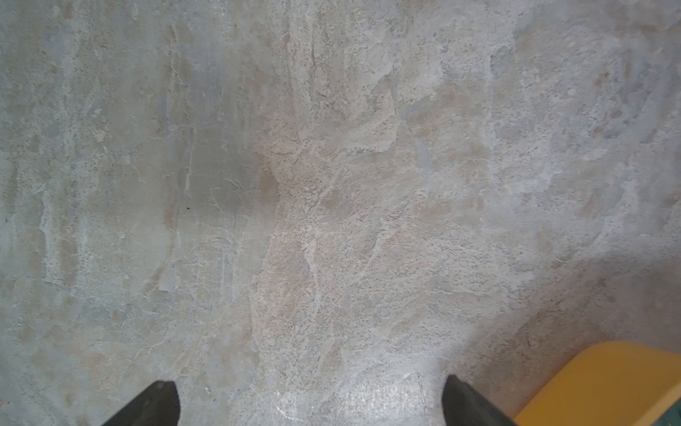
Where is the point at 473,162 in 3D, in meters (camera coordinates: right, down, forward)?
(0.091, -0.032, 0.212)

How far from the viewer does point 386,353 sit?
0.668ft

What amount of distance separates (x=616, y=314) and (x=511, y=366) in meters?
0.081

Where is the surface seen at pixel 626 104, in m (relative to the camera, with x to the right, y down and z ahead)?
(0.194, -0.069, 0.222)

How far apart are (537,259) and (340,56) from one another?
0.190 meters

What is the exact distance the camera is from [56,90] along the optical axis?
185 millimetres

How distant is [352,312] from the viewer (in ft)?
0.663

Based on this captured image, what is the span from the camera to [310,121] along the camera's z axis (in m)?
0.202

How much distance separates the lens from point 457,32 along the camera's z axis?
0.695 feet

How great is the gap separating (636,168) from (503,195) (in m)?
0.092

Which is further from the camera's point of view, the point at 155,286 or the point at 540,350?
the point at 540,350

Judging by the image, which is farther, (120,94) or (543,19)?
(543,19)

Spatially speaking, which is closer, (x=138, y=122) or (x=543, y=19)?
(x=138, y=122)

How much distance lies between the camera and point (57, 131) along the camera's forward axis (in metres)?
0.185

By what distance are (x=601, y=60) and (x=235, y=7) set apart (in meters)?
0.253

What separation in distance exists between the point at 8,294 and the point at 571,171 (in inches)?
15.81

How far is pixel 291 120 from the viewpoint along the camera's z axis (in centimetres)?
20.0

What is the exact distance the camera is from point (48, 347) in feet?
0.595

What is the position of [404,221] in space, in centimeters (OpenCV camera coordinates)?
(4.3, 0.6, 20.7)

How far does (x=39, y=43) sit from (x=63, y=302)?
0.169 m

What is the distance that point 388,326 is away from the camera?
204 millimetres
